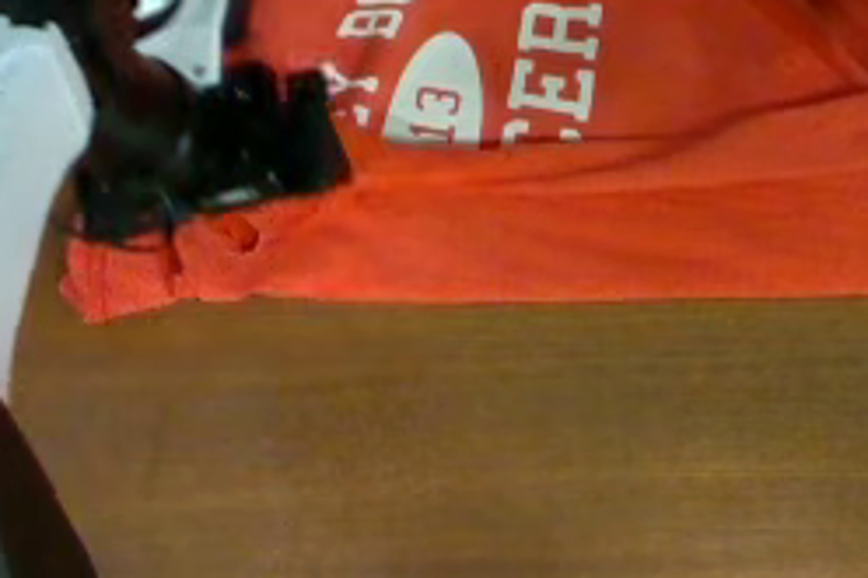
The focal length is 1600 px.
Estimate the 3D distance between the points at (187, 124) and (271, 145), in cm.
4.3
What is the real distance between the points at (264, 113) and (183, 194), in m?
0.054
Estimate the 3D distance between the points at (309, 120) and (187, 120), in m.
0.066
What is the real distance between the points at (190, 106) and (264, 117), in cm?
3.8
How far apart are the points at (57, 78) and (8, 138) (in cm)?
4.3
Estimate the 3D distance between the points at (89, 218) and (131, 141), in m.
0.089
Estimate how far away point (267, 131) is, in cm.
76.5
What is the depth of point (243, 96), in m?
0.774
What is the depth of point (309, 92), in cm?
79.6
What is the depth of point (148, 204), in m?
0.768
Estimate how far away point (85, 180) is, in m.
0.781
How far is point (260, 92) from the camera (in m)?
0.772
